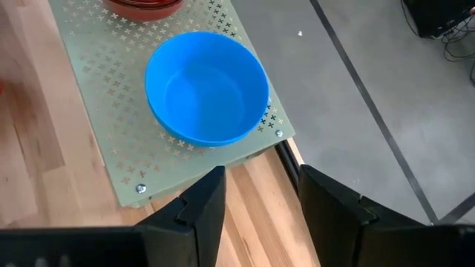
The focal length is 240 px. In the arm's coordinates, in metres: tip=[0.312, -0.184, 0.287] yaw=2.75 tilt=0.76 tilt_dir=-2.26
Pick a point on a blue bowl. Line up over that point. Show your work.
Blue bowl: at (206, 86)
Where the gripper would land: (198, 210)
Error right in the picture ~ -0.014 m (measured in the arm's xy plane; from this camera angle, the point appears right of the landing spot)
Error up in the picture ~ 0.126 m
Picture right, in the arm's axes = (cos(yaw), sin(yaw)) = (cos(2.75), sin(2.75)) = (-0.924, 0.382)
Picture up, in the arm's axes = (-sin(yaw), cos(yaw)) = (-0.382, -0.924)
Move = error right * picture right + error up * picture up = -0.014 * (-0.924, 0.382) + 0.126 * (-0.382, -0.924) = (-0.035, -0.122) m
Target = tip + move = (0.312, -0.184) + (-0.035, -0.122) = (0.277, -0.306) m
Distance to move = sqrt((-0.035)**2 + (-0.122)**2) = 0.127 m
Lined up before moving (within 0.02 m)? 0.127 >= 0.02, so no
